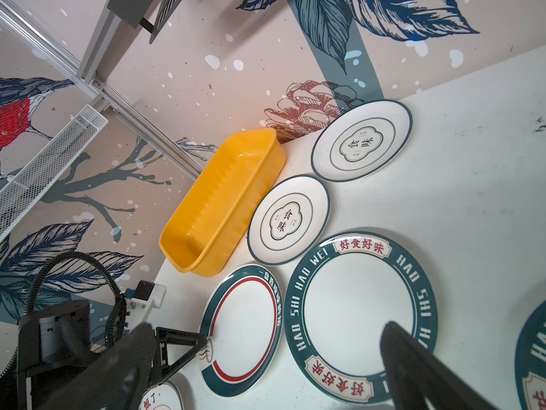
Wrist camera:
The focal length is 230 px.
point column 333, row 91 camera distance:
476 mm
the lettered green-rimmed plate @ column 359, row 312 depth from viewpoint:
282 mm
point column 47, row 166 z distance from camera:
507 mm
distant one of point column 411, row 300, point column 426, row 124:
Point column 426, row 124
distance from camera to point column 10, row 352:
476 mm
depth at point column 378, row 391:
225 mm
distance camera to point column 339, row 55:
423 mm
